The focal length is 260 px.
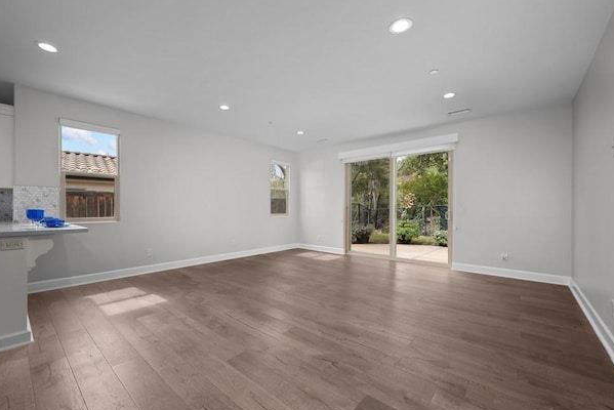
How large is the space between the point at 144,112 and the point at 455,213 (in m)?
5.81

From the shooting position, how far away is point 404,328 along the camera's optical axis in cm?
245

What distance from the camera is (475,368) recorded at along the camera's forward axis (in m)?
1.84

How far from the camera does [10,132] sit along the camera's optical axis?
10.6ft

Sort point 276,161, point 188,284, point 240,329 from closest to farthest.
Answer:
point 240,329 → point 188,284 → point 276,161

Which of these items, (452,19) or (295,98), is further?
(295,98)

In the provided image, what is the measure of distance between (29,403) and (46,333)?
1085 mm

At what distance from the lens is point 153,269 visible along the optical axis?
446 cm

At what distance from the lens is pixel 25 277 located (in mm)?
2138

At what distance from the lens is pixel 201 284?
3750 mm

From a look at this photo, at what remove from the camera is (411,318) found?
2.68m

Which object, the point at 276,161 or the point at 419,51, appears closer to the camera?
the point at 419,51

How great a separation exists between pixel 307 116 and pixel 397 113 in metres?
1.51

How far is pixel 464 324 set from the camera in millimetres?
2558

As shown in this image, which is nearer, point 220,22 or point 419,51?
point 220,22

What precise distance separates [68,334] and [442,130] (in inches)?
239

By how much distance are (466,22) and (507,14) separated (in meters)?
0.29

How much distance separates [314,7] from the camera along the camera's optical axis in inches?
81.1

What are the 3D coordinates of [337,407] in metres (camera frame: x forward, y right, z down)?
(1.44, 0.17, 1.14)

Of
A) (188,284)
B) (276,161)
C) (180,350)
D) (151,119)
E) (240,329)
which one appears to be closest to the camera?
(180,350)

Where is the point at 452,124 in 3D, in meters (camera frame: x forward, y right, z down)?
(4.92, 2.72, -1.51)

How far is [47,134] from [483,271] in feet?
23.4

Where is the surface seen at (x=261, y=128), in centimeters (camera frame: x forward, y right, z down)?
(519, -93, -155)
